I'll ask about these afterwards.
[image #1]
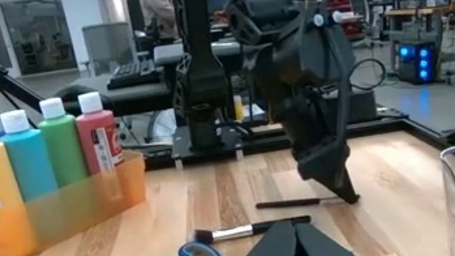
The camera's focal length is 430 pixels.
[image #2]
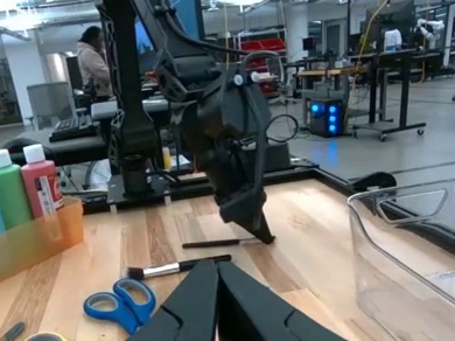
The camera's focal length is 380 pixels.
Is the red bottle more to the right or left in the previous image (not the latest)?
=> Left
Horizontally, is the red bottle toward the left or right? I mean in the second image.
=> Left
